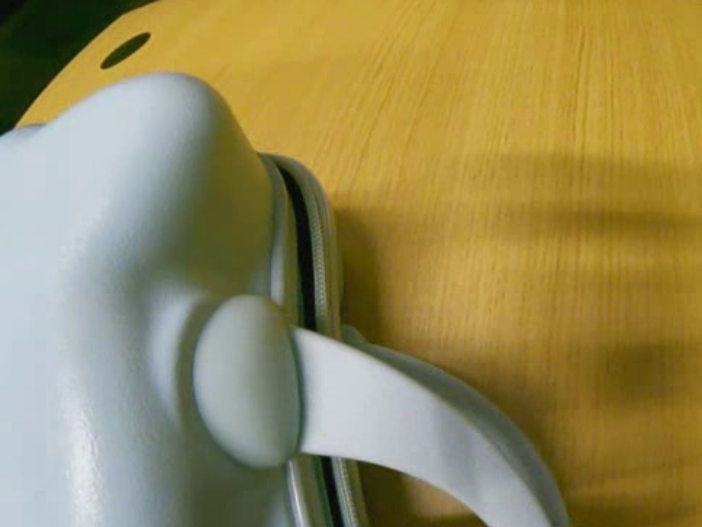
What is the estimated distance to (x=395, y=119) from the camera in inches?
9.61

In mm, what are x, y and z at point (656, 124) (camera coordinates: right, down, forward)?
(158, -100, 213)

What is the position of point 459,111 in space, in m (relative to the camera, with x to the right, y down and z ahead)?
(0.050, -0.095, 0.238)

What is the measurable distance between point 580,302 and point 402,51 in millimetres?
204

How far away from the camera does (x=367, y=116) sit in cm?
24.9

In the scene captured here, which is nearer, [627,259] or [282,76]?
[627,259]

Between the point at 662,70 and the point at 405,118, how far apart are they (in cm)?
16.6

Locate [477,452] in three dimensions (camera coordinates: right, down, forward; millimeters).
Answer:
(27, 50, 96)

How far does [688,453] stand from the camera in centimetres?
14.8

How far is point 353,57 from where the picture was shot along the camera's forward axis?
27.1cm

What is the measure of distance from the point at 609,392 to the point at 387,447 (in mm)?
124

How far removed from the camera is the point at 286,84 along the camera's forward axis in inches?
10.74

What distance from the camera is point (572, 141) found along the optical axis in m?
0.218

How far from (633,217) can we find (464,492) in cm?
17.4

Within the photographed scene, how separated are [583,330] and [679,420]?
0.219ft

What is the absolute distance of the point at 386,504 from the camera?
0.596 feet

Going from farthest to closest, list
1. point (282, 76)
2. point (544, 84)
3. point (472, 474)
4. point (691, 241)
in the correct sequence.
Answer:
point (282, 76) → point (544, 84) → point (691, 241) → point (472, 474)

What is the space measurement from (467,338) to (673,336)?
9.7 centimetres

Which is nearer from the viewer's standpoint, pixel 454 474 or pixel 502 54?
pixel 454 474

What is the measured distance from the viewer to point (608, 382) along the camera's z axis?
0.171m

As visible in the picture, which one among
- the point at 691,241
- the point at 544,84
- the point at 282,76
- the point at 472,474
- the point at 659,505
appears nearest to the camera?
the point at 472,474

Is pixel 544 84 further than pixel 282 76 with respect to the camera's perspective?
No

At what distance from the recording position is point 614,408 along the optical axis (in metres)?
0.166
